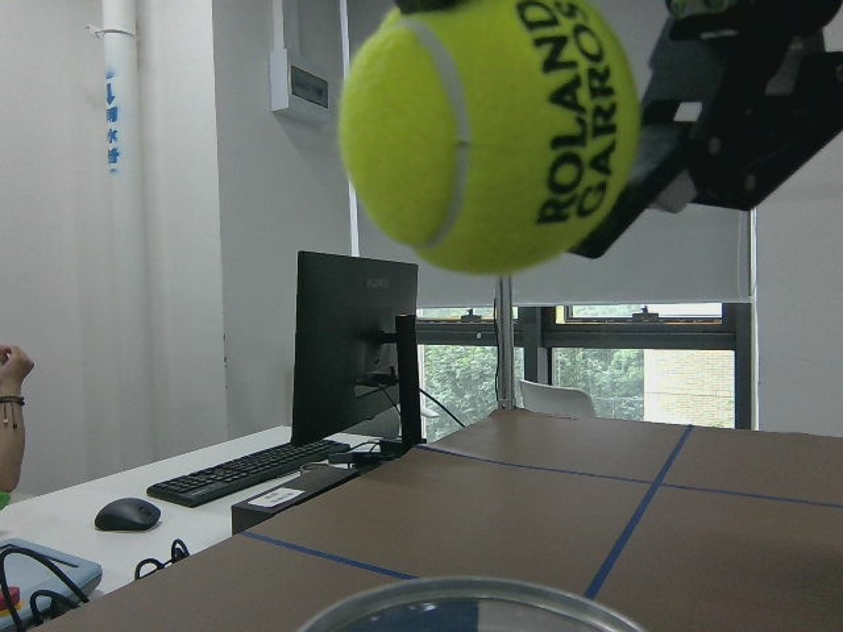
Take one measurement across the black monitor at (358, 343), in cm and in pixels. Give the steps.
Actual size ≈ 31.4 cm
Edge pixels: (356, 424), (362, 258)
Size in the image = √((362 - 356)² + (424 - 258)²) = 166 px
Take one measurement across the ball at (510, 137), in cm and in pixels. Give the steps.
Actual size ≈ 6.6 cm
Edge pixels: (339, 137), (636, 137)
Size in the image = 636 - 339 = 297 px
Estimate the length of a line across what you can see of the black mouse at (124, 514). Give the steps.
Actual size ≈ 9.8 cm
Edge pixels: (98, 514), (160, 514)
Size in the image = 160 - 98 = 62 px
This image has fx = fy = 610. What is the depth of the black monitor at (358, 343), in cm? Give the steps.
Distance from the camera = focal length × actual size / size in the image = 610 × 31.4 / 166 = 115.4 cm
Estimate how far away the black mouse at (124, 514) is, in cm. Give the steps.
Distance from the camera = focal length × actual size / size in the image = 610 × 9.8 / 62 = 96.4 cm
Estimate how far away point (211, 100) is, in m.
2.228
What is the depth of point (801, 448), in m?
1.016
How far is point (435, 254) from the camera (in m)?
0.140
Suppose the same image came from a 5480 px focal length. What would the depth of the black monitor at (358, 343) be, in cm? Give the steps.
Distance from the camera = focal length × actual size / size in the image = 5480 × 31.4 / 166 = 1036.6 cm
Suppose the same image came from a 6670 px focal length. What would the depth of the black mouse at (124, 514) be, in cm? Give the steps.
Distance from the camera = focal length × actual size / size in the image = 6670 × 9.8 / 62 = 1054.3 cm
